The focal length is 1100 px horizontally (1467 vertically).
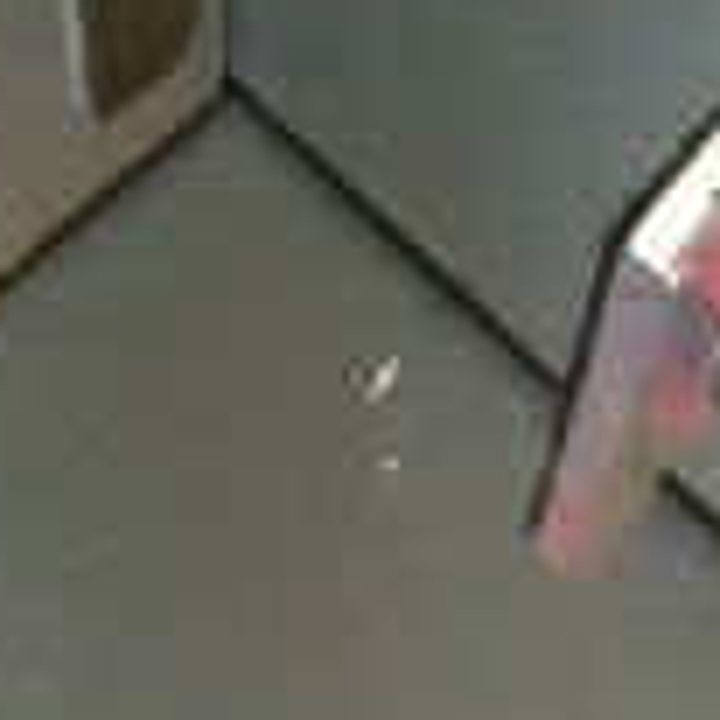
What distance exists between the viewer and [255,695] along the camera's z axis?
1.028 feet

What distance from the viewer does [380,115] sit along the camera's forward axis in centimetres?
41.2

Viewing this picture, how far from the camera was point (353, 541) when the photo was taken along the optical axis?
34.3 cm

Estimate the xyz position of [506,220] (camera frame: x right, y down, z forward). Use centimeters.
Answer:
(5.0, -3.6, 38.8)

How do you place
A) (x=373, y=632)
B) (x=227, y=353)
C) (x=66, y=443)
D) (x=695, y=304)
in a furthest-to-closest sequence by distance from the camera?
(x=227, y=353), (x=66, y=443), (x=373, y=632), (x=695, y=304)

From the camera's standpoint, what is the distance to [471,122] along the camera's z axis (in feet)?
1.297

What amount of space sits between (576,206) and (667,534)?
8.7 centimetres

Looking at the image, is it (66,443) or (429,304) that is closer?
(66,443)

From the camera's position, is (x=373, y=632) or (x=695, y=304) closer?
(x=695, y=304)

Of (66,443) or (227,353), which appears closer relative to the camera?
(66,443)

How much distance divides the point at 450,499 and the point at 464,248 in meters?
0.077

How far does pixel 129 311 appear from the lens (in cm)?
38.4

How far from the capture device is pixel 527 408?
14.71 inches

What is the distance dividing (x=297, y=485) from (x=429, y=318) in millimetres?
72

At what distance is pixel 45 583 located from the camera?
326 mm

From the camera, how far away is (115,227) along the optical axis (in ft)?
1.324

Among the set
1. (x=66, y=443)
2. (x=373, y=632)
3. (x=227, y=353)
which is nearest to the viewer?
(x=373, y=632)

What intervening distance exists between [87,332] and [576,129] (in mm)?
174

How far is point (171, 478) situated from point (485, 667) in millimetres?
109

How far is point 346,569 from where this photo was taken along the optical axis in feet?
1.105

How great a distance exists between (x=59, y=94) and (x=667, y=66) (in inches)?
8.17

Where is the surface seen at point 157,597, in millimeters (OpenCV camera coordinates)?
(-62, 54, 327)

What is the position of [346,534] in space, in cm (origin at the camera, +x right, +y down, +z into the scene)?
(-0.5, 4.1, 34.3)
